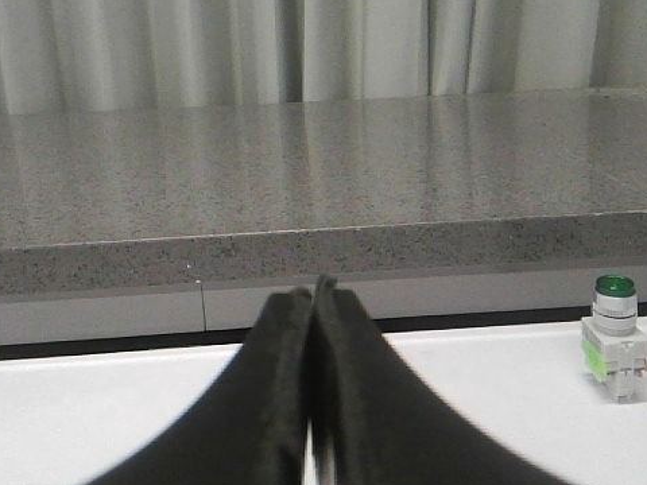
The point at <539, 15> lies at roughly 112cm from the camera.
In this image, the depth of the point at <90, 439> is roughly 45cm.
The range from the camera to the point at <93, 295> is 53cm.
